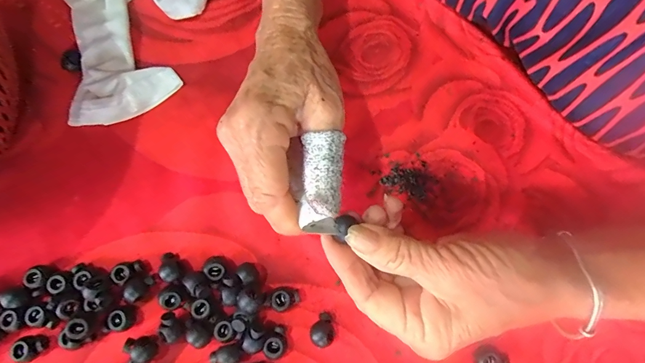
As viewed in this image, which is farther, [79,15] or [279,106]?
[79,15]

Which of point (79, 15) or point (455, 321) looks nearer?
point (455, 321)

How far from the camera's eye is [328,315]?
0.776 ft

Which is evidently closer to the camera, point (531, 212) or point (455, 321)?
point (455, 321)

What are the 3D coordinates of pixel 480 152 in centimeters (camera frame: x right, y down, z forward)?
(11.0, -2.0, 26.0)

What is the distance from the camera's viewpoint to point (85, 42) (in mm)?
278

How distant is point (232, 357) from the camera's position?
226 mm

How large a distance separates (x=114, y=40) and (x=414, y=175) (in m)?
0.241

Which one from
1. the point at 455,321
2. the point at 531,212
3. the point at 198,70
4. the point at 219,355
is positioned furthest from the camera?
the point at 198,70

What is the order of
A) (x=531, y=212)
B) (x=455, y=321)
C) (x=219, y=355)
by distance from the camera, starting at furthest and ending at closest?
1. (x=531, y=212)
2. (x=219, y=355)
3. (x=455, y=321)

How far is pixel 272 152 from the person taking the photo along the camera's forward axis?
19.0 centimetres

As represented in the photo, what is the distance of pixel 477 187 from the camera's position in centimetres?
25.6

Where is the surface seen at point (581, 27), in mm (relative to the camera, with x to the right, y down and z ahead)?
(145, -86, 209)

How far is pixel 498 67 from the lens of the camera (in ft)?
0.873

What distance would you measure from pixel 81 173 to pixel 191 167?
0.078 meters

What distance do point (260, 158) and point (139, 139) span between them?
12.9 centimetres

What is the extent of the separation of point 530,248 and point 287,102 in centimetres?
14.7

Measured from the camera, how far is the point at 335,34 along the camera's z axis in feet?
0.944

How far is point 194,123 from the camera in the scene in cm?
27.0

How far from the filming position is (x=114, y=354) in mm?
234

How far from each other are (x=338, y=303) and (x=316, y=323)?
0.068ft

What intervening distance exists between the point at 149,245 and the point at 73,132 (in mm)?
101

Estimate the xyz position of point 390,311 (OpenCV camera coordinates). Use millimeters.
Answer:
(36, 68, 197)
